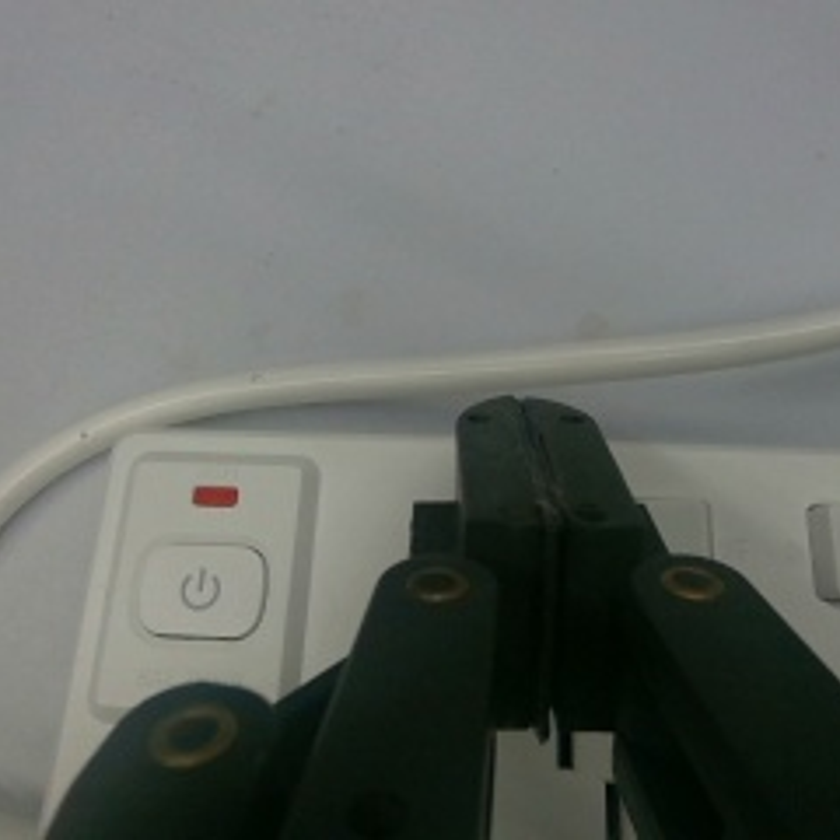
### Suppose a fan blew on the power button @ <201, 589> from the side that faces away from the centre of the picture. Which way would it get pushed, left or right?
Right

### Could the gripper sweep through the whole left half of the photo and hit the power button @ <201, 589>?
Yes

